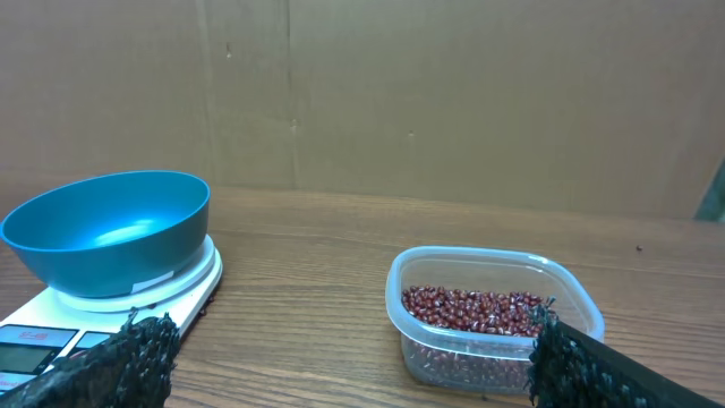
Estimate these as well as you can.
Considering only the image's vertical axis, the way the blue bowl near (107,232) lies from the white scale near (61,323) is up.
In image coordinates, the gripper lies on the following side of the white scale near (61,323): right.
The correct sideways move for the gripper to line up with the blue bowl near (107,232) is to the left.
